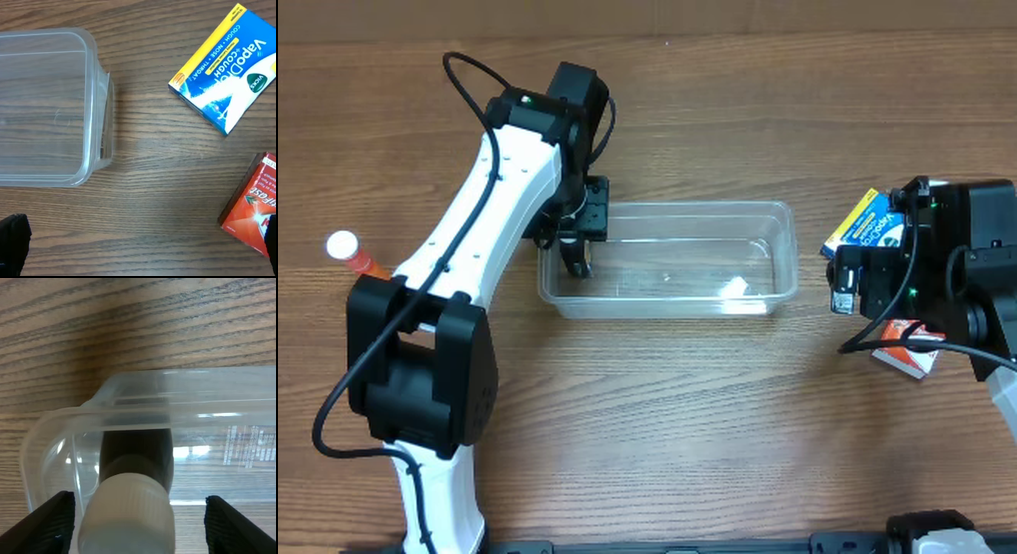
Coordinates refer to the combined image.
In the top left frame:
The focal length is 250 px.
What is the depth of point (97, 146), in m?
0.204
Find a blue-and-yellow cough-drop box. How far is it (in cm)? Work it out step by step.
Position in the image: (236, 67)
Edges: (197, 110), (270, 25)
Span in the image = √((270 - 197)² + (110 - 25)²) = 112 px
Actual span ≈ 11.2 cm
Distance from the camera = focal length · actual span / span in the image = 250 · 11.2 / 112 = 25.0 cm
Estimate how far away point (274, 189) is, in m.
0.232
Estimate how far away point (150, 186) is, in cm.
28.6
